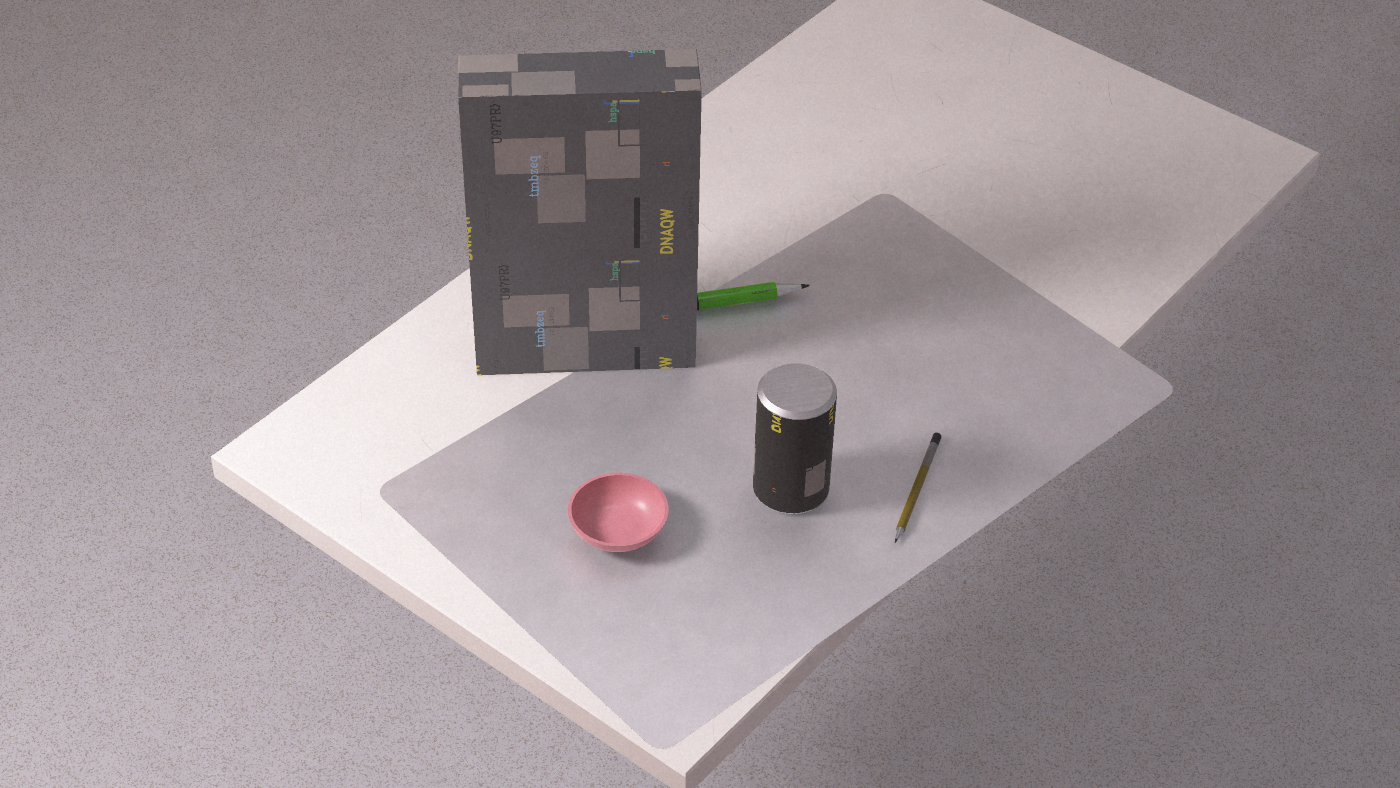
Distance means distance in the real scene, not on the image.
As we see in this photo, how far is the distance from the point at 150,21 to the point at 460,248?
75.2 cm

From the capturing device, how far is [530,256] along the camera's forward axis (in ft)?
6.648

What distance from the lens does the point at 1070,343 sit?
2.165m

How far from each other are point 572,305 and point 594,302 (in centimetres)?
2.0

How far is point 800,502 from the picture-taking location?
1990 millimetres

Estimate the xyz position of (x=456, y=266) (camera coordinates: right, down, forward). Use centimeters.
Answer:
(-34.1, -17.8, 328.6)

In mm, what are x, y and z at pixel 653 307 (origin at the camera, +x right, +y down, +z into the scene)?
(-41, -77, 2078)

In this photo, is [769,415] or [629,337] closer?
[769,415]

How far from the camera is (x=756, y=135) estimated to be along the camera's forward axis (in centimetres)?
238.1

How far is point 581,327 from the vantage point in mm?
2088

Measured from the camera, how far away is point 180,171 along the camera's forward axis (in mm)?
3427

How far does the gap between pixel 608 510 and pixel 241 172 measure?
160.3 cm

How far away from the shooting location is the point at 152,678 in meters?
2.751

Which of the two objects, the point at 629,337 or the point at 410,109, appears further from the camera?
the point at 410,109

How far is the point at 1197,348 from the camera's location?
319.2 centimetres

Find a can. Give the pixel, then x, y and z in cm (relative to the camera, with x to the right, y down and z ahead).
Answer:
[794, 438], at (7.8, 3.7, 193.6)

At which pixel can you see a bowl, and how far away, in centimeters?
(618, 511), 199.8 centimeters

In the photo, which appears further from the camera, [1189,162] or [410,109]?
[410,109]

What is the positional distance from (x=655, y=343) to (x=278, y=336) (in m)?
1.193
